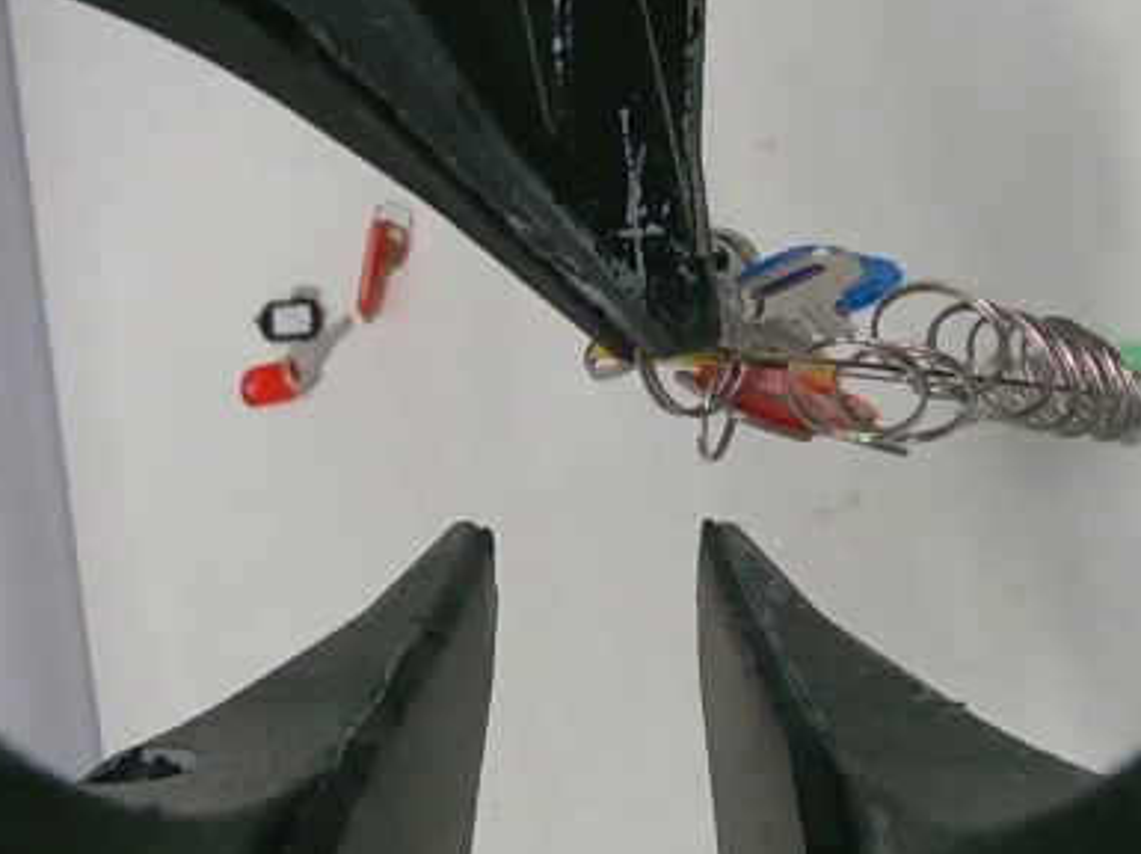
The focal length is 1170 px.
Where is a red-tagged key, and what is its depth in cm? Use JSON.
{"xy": [392, 232], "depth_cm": 57.7}
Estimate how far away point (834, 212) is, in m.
0.447
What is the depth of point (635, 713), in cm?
48.8
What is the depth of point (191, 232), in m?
0.676
